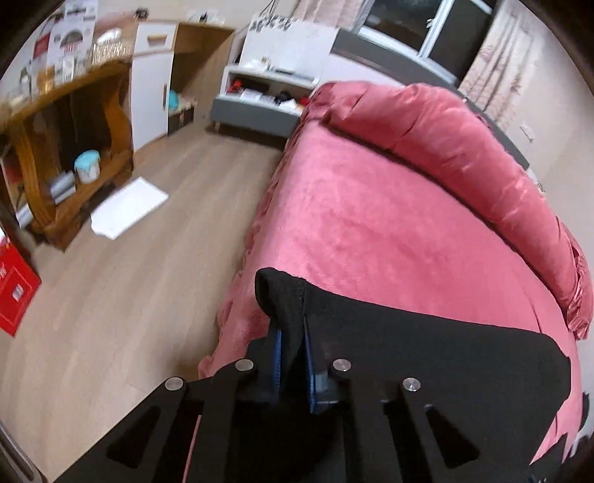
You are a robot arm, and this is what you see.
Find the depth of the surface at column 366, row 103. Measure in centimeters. 31.9
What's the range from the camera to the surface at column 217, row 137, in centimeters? 119.4
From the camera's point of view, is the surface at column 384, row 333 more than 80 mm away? yes
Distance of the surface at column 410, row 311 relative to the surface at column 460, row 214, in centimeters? 30.8
